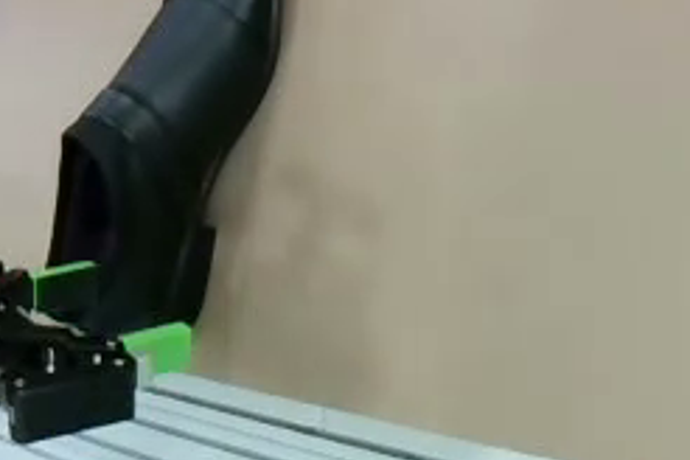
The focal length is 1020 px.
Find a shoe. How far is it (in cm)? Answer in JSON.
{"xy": [144, 150], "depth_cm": 54.2}
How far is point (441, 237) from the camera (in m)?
0.519
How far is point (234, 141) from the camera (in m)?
0.588
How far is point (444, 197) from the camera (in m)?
0.517
